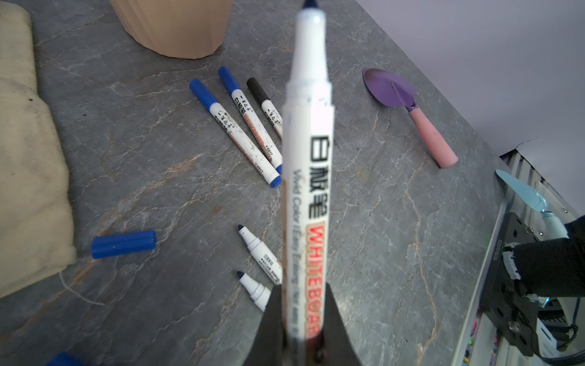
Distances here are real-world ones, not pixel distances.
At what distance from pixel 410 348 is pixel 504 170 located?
41.3 cm

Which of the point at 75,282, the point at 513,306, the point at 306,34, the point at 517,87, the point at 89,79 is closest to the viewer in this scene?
the point at 306,34

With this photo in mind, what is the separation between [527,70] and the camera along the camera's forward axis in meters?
0.399

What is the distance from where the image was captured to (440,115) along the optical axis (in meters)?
0.407

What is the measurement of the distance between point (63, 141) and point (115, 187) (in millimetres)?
52

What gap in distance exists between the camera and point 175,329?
142 mm

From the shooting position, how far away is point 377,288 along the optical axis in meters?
0.208

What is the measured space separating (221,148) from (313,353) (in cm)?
18.5

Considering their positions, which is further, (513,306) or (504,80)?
(504,80)

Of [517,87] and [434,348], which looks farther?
[517,87]

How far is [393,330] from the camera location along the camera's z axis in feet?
0.644

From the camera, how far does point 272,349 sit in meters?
0.054

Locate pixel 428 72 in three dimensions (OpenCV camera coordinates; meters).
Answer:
(0.314, -0.238, 0.489)

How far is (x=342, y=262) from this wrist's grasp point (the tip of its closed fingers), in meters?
0.124

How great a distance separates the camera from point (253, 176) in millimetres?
209

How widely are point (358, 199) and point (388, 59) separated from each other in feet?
1.104

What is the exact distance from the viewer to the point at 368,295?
201mm

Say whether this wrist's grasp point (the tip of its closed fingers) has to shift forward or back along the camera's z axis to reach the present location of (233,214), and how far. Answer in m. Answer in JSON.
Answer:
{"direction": "forward", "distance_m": 0.093}

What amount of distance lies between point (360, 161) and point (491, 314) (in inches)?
8.89

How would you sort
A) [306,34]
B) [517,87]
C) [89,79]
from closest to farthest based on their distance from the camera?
[306,34]
[89,79]
[517,87]

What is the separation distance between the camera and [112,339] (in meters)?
0.129

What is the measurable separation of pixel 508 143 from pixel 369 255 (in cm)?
51.1

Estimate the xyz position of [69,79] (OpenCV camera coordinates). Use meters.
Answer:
(-0.203, -0.084, 0.184)

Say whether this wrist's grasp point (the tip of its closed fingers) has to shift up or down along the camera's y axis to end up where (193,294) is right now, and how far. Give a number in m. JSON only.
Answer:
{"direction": "down", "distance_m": 0.029}

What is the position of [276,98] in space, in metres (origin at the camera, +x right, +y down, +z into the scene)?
(-0.026, -0.099, 0.266)

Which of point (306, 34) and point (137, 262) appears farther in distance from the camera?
point (137, 262)

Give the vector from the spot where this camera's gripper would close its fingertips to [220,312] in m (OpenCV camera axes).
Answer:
(-0.056, 0.042, 0.060)
